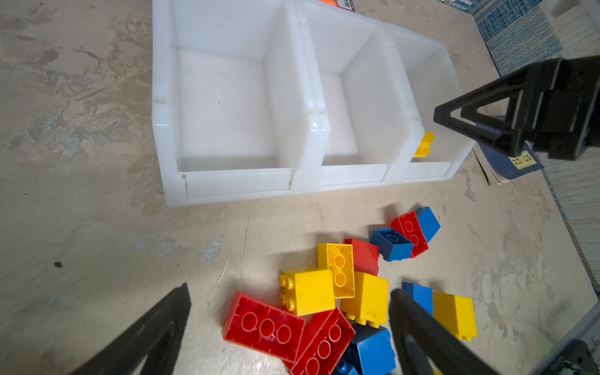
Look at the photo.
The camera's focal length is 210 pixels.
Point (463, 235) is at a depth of 33.2cm.
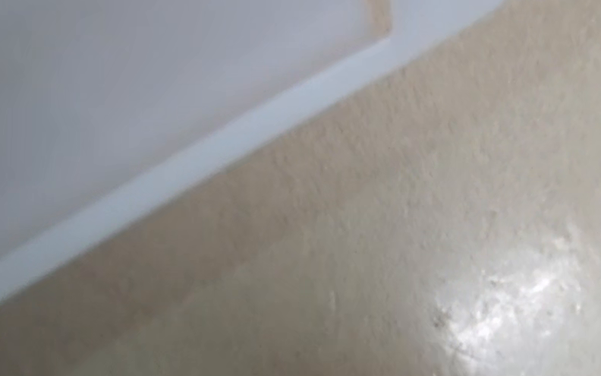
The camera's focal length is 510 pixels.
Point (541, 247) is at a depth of 9.5cm.
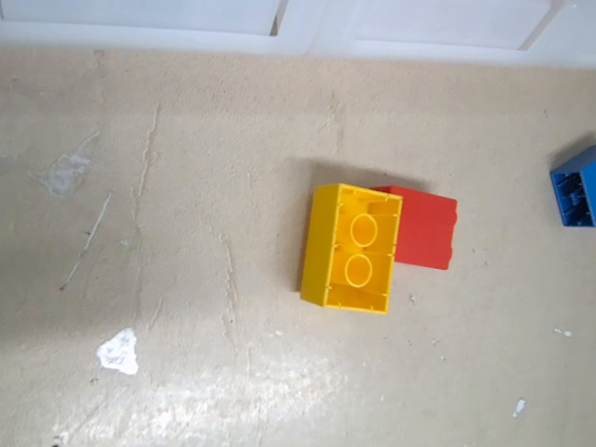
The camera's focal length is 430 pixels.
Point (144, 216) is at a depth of 16.8cm.
